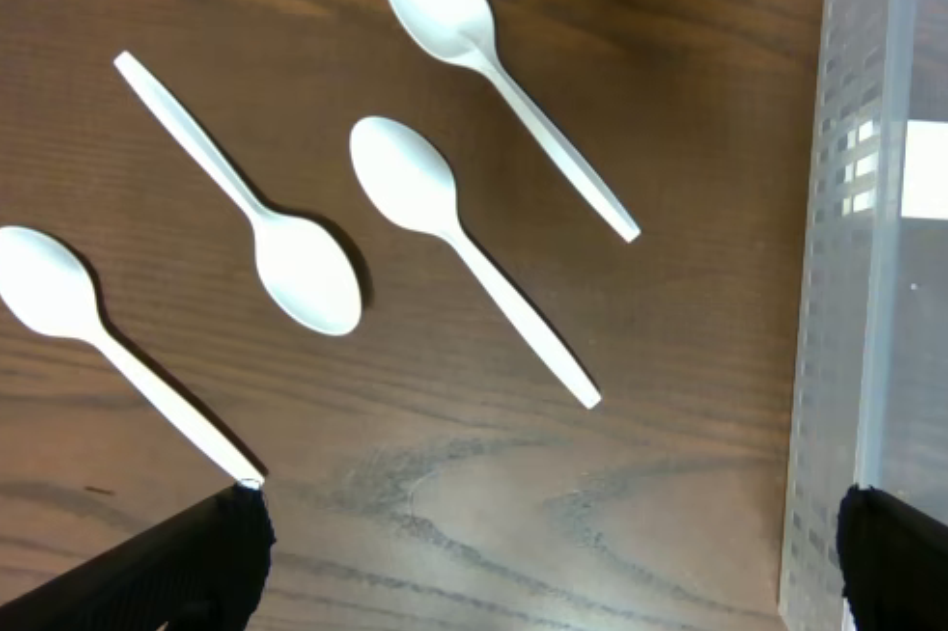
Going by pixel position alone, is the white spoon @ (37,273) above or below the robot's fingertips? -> above
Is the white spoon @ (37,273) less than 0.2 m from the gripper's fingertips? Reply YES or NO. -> NO
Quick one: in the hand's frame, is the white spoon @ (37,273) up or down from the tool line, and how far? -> down: 0.042 m
